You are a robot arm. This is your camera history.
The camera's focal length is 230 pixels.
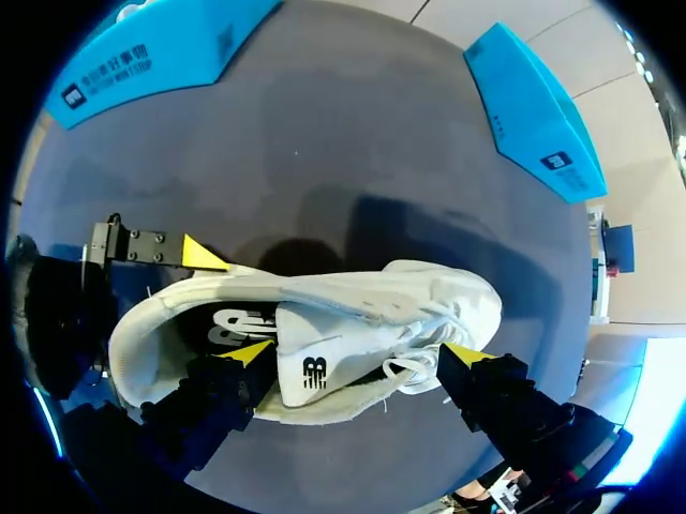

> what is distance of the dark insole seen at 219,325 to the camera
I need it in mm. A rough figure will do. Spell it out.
One hundred twenty-five millimetres
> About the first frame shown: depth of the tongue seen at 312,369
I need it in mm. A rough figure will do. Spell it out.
Ninety-six millimetres
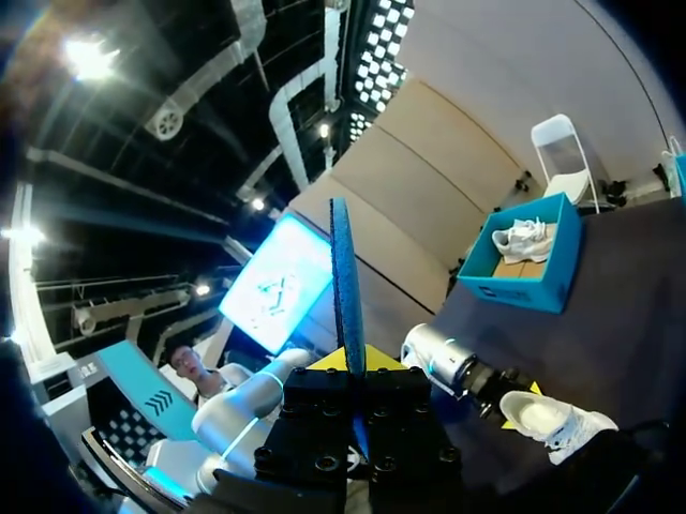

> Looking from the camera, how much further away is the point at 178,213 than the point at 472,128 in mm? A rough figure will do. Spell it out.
One thousand six hundred sixty-nine millimetres
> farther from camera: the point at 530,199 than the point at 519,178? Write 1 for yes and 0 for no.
0
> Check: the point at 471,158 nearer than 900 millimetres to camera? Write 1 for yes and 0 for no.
0
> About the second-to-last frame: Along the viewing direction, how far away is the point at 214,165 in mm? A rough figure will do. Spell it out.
One hundred sixty millimetres
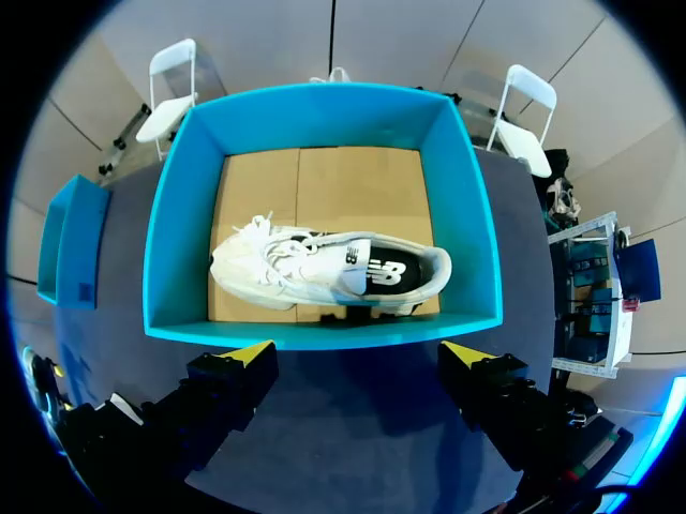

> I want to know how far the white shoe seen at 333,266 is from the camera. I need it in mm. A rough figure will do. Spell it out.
Two hundred twelve millimetres
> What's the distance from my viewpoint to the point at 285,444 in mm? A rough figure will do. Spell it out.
Two hundred sixty-five millimetres
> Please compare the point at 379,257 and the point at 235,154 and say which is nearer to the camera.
The point at 379,257
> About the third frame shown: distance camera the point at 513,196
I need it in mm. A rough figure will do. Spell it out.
Three hundred eighty-seven millimetres
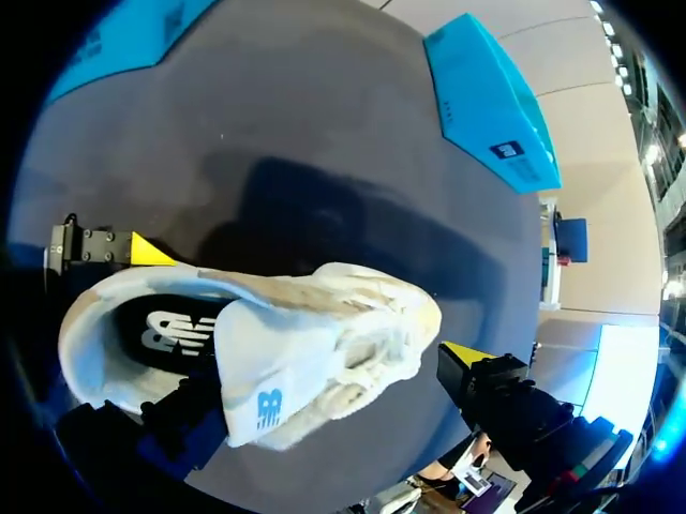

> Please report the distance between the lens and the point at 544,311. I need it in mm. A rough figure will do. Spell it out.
One thousand five hundred twenty-five millimetres
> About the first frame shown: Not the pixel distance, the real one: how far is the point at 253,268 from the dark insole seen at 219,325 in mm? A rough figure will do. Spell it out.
Fifty-four millimetres
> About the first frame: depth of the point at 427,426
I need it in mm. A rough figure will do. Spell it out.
Two hundred seventeen millimetres
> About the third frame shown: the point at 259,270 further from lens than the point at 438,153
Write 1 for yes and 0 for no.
0
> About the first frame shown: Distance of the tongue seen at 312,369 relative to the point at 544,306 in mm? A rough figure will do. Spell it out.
Four hundred thirty-three millimetres
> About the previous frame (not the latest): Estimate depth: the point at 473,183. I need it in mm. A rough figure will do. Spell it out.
Two hundred twenty-three millimetres
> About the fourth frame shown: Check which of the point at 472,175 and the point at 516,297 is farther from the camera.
The point at 516,297
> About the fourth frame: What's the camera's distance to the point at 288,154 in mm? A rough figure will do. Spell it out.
One hundred eighty-one millimetres
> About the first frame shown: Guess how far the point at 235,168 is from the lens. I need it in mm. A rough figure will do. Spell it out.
One hundred sixty-six millimetres
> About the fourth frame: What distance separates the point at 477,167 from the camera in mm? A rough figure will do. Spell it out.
Three hundred fifty-six millimetres
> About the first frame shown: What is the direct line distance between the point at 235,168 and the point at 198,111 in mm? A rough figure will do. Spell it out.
Ninety-six millimetres
